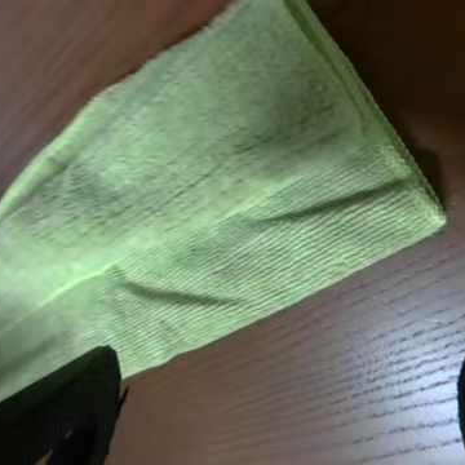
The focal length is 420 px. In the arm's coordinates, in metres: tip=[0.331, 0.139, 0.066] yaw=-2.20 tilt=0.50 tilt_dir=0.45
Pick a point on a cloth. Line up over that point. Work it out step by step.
Cloth: at (226, 186)
Where the gripper would land: (373, 285)
Offset right in the picture: about -0.053 m
Offset up in the picture: about 0.038 m
Picture right, in the arm's axes = (cos(yaw), sin(yaw)) = (cos(-2.20), sin(-2.20)) = (-0.589, -0.808)
Picture up, in the arm's axes = (-sin(yaw), cos(yaw)) = (0.808, -0.589)
Move = offset right * picture right + offset up * picture up = -0.053 * (-0.589, -0.808) + 0.038 * (0.808, -0.589) = (0.062, 0.020) m
Goal = tip + move = (0.331, 0.139) + (0.062, 0.020) = (0.393, 0.159) m
Distance to move = sqrt(0.062^2 + 0.020^2) = 0.065 m
Already lined up (within 0.02 m)? 0.065 >= 0.02, so no
